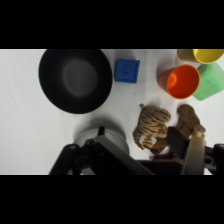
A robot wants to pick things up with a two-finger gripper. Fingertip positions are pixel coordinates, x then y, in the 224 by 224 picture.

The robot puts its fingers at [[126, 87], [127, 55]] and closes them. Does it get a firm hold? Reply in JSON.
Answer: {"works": true}

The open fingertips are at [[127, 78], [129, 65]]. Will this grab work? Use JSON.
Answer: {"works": false, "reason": "too_narrow"}

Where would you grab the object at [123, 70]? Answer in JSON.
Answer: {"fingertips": [[117, 55], [133, 85]]}

